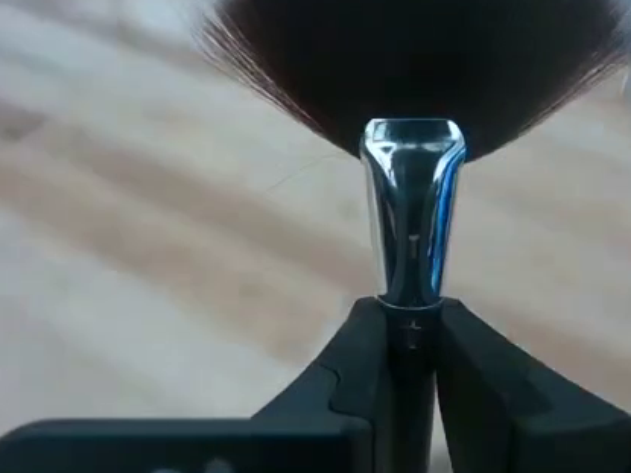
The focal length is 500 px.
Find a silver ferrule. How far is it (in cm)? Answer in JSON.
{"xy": [412, 149], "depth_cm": 8.7}
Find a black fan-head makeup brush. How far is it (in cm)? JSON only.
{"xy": [418, 52], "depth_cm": 9.0}
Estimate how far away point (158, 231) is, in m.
0.296
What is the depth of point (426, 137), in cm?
8.8
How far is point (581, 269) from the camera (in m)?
0.284
